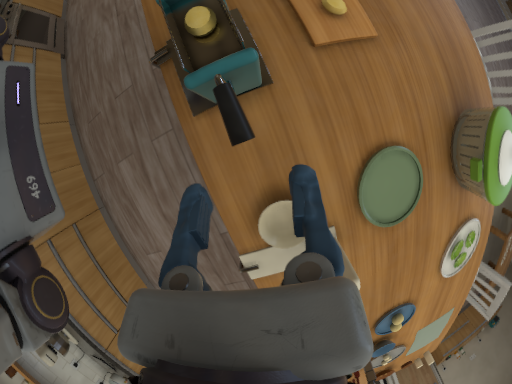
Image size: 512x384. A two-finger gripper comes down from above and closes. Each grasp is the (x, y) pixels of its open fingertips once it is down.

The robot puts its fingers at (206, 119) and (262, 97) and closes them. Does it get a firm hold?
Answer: Yes

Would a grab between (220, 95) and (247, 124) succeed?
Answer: No

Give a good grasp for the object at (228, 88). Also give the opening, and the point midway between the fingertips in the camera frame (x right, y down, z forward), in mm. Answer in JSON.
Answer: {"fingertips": [[214, 118], [252, 101]], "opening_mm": 43, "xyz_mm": [-23, -84, 185]}

